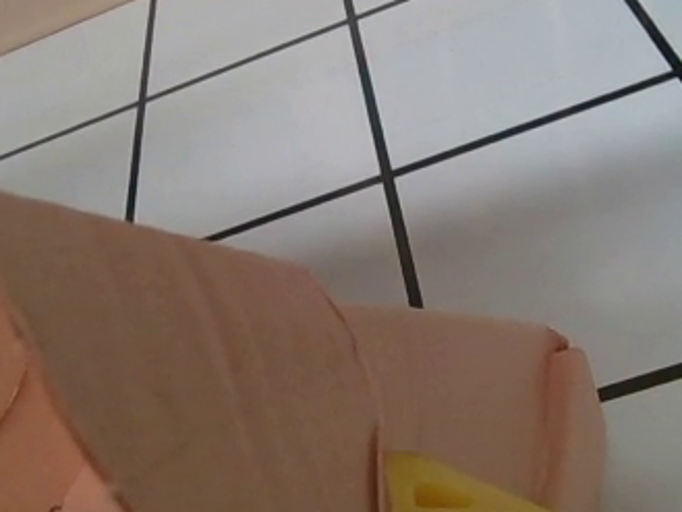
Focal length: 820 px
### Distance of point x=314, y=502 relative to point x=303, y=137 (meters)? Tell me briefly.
Straight-line distance, point x=303, y=137 to point x=314, y=502: 0.249 m.

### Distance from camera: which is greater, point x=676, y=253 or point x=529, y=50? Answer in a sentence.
Comparing point x=529, y=50 and point x=676, y=253, the more distant object is point x=529, y=50.

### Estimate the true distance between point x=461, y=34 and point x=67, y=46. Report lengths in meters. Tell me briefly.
As the crow flies, point x=461, y=34 to point x=67, y=46 is 0.222 m.

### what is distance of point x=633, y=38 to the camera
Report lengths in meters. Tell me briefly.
From the lens, point x=633, y=38 is about 0.272 m away.

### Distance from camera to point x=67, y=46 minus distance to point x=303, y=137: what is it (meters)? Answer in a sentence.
The offset in depth of point x=67, y=46 relative to point x=303, y=137 is 0.120 m.

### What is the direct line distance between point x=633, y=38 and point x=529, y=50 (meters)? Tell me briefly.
The distance from point x=633, y=38 to point x=529, y=50 is 0.036 m.

